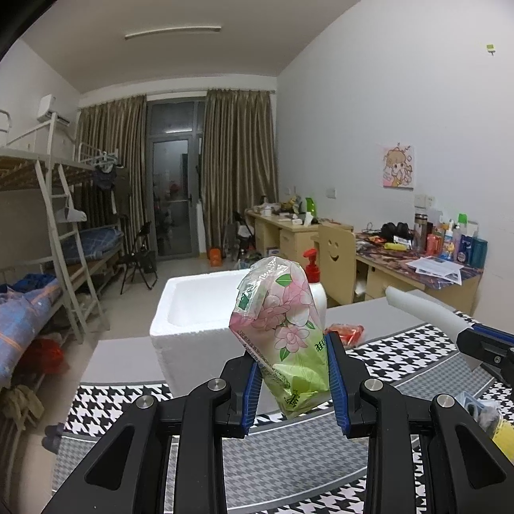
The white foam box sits 22.9 cm from the camera.
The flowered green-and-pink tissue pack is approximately 3.4 cm in width.
